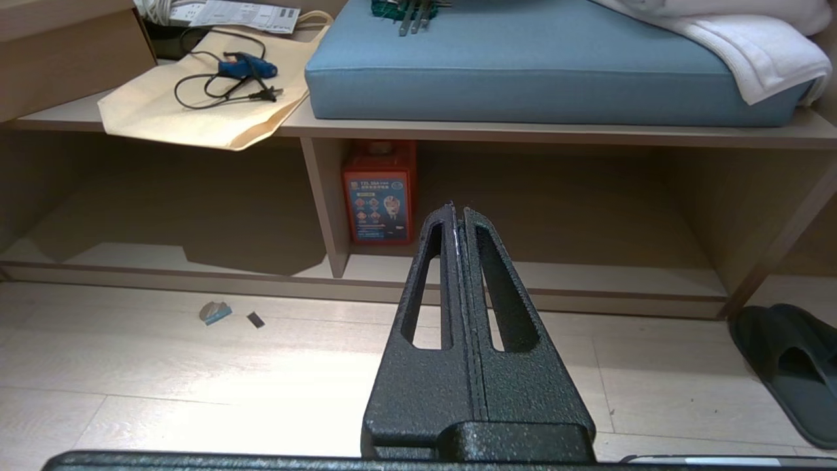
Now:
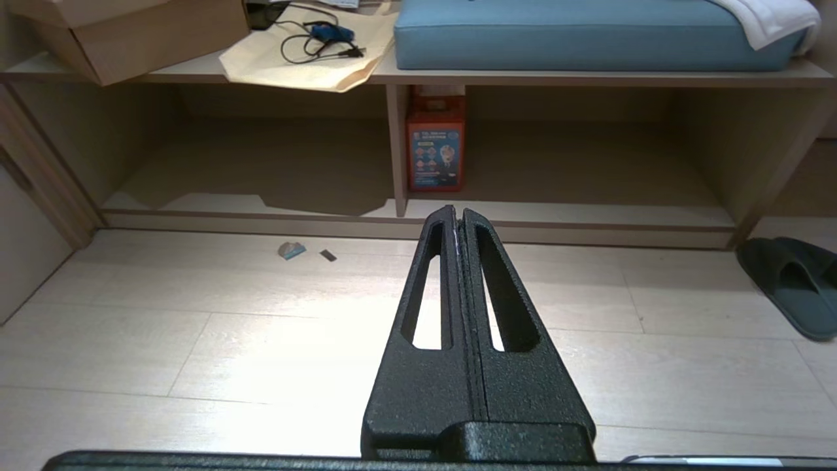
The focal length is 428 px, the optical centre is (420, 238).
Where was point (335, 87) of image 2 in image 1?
[229, 145]
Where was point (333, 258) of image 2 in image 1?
[261, 323]
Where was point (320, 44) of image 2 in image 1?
[234, 82]
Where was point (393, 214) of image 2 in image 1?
[330, 275]
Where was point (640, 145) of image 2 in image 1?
[622, 187]
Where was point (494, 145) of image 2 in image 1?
[456, 185]
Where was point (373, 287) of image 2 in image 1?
[300, 363]
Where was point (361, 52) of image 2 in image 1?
[274, 96]
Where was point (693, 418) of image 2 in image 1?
out of view
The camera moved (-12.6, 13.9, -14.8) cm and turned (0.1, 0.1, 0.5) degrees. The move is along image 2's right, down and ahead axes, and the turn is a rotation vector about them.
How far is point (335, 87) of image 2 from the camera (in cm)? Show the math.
Match in image 1: (229, 145)
Lens distortion: small
With the camera's turn undone = (229, 145) rotated by (-0.1, -0.1, -0.5) degrees = (227, 147)
Parallax in x = 227 - 335 = -108 px
Pixels from centre = 227 - 420 = -193 px
Depth = (focal length · move right - pixels from centre · move ahead) / parallax = (428 · (-12.6) - (-193) · (-14.8)) / (-108) = (-5392.8 - 2856.4) / (-108) = -8249.2 / (-108) = 76.4 cm
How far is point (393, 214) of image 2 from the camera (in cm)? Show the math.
Match in image 1: (330, 275)
Lens distortion: small
With the camera's turn undone = (330, 275) rotated by (-0.1, -0.1, -0.5) degrees = (330, 277)
Parallax in x = 330 - 393 = -63 px
Pixels from centre = 330 - 420 = -90 px
Depth = (focal length · move right - pixels from centre · move ahead) / parallax = (428 · (-12.6) - (-90) · (-14.8)) / (-63) = (-5392.8 - 1332) / (-63) = -6724.8 / (-63) = 106.7 cm
